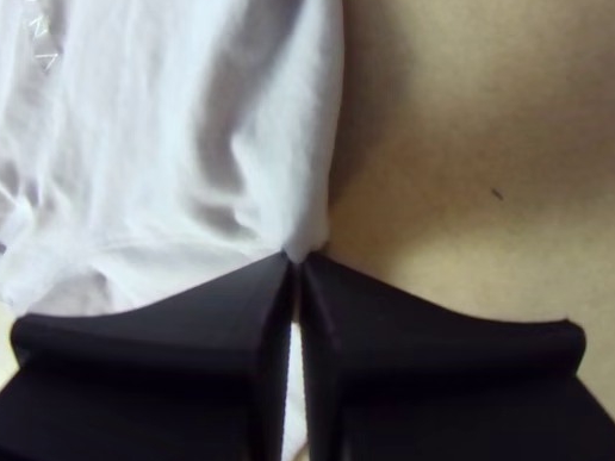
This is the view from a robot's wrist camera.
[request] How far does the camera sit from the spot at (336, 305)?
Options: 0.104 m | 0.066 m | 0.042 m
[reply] 0.066 m
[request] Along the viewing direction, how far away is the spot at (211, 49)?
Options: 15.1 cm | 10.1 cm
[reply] 10.1 cm
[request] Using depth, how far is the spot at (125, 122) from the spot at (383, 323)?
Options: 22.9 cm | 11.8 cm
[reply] 11.8 cm
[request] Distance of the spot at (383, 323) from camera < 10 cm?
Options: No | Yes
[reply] Yes
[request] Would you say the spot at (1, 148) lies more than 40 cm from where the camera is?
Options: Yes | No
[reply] No
